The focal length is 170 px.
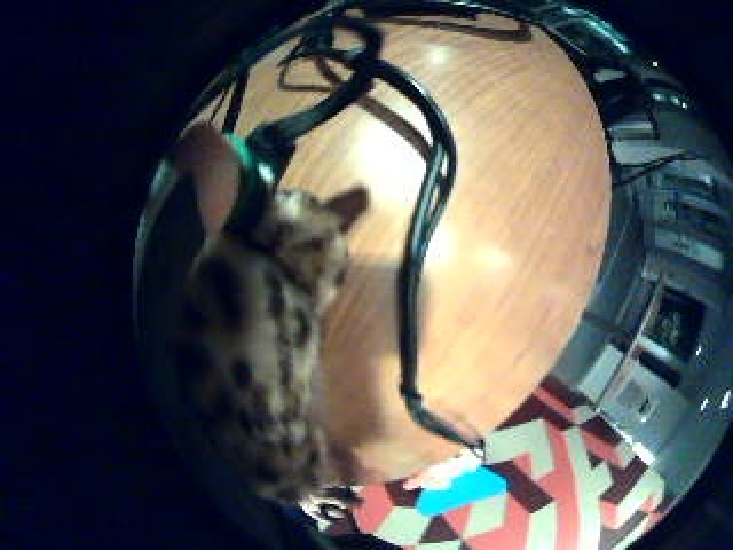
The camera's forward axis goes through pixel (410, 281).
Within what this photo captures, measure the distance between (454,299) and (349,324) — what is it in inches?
1.72

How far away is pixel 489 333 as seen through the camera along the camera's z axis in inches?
3.19

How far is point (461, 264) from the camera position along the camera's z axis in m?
0.068

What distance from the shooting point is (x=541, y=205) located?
0.217 feet

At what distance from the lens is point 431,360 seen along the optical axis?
7.9 cm

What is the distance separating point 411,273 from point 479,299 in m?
0.036

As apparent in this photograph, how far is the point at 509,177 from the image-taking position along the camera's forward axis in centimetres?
6.0

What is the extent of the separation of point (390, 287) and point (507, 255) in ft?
0.173

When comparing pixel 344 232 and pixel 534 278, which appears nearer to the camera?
pixel 344 232

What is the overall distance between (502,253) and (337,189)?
70mm

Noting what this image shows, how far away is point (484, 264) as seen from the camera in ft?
0.228

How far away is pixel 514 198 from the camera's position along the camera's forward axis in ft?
0.207

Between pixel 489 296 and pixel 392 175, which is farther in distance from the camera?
pixel 489 296

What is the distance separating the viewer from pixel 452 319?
0.074m

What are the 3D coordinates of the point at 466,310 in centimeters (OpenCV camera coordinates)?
(2.5, 1.3, 7.4)

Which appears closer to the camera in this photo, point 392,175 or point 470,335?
point 392,175

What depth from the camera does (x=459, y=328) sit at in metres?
0.076

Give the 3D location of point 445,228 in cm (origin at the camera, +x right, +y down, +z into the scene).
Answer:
(1.3, -2.0, 6.3)

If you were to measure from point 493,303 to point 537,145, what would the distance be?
83 millimetres

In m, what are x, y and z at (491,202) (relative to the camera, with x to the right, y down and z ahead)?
(0.033, -0.032, 0.062)
